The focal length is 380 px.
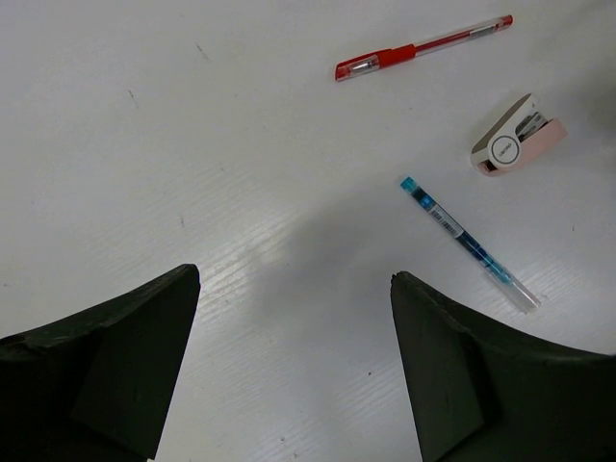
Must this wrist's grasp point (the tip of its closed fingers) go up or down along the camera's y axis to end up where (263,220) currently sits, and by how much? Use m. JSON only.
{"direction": "up", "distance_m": 0.027}

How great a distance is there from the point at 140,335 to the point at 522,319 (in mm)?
290

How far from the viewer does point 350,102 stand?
29.5cm

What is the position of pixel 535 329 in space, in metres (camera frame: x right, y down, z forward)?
(0.179, 0.075, 0.294)

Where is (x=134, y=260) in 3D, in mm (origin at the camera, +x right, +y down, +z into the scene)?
(-132, 20, 286)

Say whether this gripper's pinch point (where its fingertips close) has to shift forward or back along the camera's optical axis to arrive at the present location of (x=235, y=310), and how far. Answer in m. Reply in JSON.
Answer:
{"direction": "forward", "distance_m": 0.137}

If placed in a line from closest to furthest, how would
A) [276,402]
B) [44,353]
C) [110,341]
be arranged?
[44,353] → [110,341] → [276,402]

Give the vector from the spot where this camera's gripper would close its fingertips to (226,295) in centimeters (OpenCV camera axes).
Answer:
(-5.6, 2.9, 13.8)

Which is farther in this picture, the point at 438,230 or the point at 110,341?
the point at 438,230

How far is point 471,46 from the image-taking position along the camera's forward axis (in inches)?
11.82

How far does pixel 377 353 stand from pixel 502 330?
21.4 cm

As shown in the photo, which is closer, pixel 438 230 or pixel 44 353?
pixel 44 353

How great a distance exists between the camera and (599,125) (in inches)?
11.88

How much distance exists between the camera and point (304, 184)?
292 mm

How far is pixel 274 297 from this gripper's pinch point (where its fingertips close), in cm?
14.4

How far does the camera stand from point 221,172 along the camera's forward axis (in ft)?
0.952

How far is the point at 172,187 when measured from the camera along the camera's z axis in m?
0.288

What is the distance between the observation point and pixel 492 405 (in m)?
0.068

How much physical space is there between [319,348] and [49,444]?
230 mm

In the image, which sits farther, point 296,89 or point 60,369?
point 296,89

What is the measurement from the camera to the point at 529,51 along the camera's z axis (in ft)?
0.991

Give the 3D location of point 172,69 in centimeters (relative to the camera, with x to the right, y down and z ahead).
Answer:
(-10.5, -12.8, 29.2)

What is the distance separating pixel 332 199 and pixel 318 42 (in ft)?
0.410

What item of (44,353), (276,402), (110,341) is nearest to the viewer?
(44,353)

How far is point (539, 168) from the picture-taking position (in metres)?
0.299

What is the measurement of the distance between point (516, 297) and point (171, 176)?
28.4cm

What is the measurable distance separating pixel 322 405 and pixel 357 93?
0.242m
